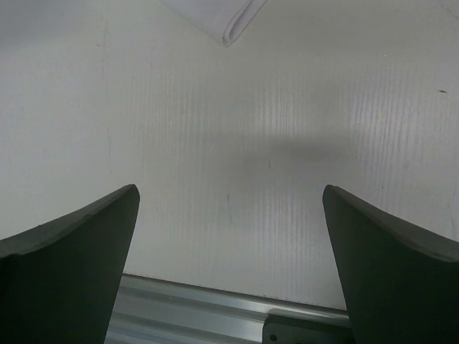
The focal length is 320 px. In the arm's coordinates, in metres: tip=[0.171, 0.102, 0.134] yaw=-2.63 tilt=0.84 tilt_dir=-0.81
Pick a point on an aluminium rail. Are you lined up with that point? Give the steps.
Aluminium rail: pixel (198, 317)
Spot straight below the gripper: (269, 164)
Gap right in the picture ≈ -0.068 m
Gap up in the picture ≈ -0.149 m
Picture right, in the arm's axes = (cos(yaw), sin(yaw)) = (cos(-2.63), sin(-2.63)) = (-0.872, -0.490)
Picture up, in the arm's axes = (-sin(yaw), cos(yaw)) = (0.490, -0.872)
Move = gap right × picture right + gap up × picture up = -0.068 × (-0.872, -0.490) + (-0.149) × (0.490, -0.872) = (-0.014, 0.163) m
New position = tip + move = (0.171, 0.102) + (-0.014, 0.163) = (0.157, 0.265) m
Length of the move = √((-0.014)² + 0.163²) = 0.164 m
Lined up (within 0.02 m)? 0.164 ≥ 0.02, so no
